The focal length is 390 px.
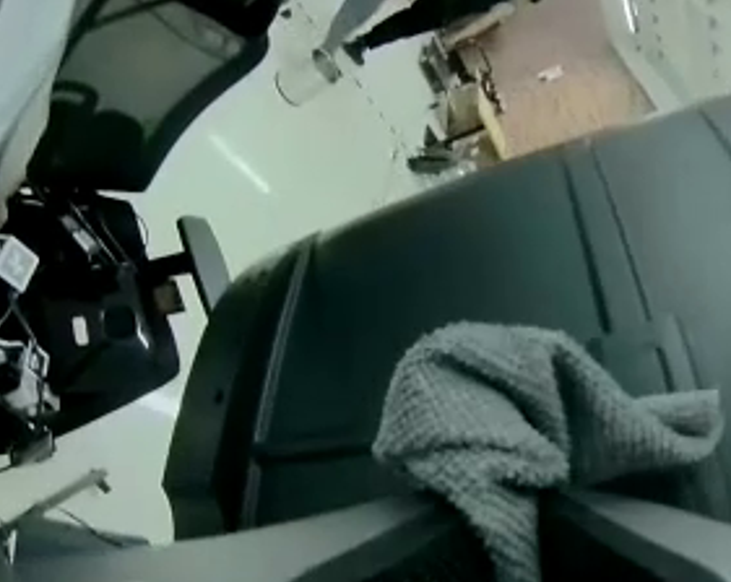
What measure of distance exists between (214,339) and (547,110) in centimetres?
457.2

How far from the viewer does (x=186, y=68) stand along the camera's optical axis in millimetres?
696

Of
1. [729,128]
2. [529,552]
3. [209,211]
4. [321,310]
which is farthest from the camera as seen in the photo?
[209,211]

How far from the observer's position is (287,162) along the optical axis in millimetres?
2353

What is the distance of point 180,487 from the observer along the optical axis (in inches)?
14.77

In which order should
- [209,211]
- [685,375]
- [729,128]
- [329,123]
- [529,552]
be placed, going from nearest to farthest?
[529,552], [685,375], [729,128], [209,211], [329,123]

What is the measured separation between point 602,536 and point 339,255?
41.4cm

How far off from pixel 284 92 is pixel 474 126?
2.507 m

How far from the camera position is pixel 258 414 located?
387mm

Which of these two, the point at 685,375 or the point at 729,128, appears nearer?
the point at 685,375

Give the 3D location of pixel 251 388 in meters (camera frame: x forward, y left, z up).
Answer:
(0.401, 0.114, -0.094)

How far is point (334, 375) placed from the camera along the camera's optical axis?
36.0 centimetres

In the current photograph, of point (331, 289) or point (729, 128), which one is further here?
point (331, 289)

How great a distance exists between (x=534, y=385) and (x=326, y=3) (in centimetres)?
380.7

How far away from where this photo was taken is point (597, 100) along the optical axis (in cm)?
355.7

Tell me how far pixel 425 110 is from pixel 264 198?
9.410ft

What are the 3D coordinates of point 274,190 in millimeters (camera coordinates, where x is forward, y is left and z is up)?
(2238, 512, 540)

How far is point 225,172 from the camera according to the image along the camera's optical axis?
6.516 feet

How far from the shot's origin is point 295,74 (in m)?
2.279

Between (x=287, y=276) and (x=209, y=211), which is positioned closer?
(x=287, y=276)

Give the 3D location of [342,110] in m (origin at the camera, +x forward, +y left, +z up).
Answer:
(2.917, 0.231, 1.343)

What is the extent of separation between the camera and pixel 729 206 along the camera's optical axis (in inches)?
7.77
